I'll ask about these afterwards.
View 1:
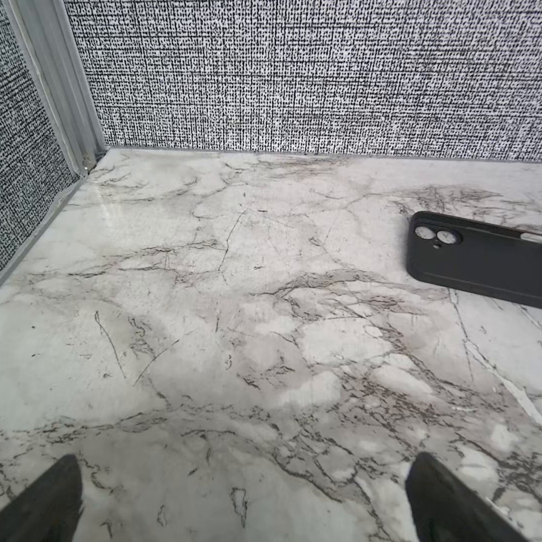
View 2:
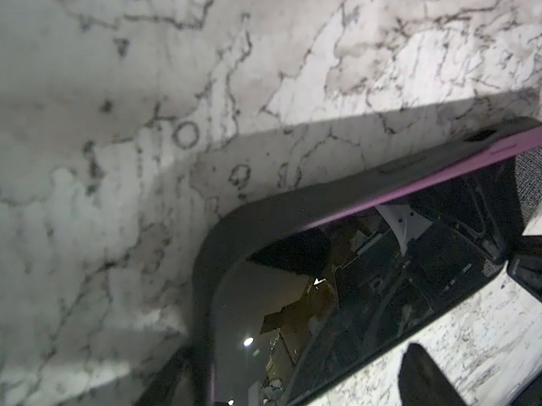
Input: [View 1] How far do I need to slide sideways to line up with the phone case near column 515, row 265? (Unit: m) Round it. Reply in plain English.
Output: Compared with the fingertips, the phone case near column 515, row 265 sits off to the side by 0.22 m right.
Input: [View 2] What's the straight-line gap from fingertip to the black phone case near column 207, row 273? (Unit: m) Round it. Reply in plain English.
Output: The black phone case near column 207, row 273 lies roughly 0.03 m from the fingertips.
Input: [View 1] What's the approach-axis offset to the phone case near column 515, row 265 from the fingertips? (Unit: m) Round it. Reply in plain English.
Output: The remaining forward travel before the fingers are even with the phone case near column 515, row 265 is 0.18 m.
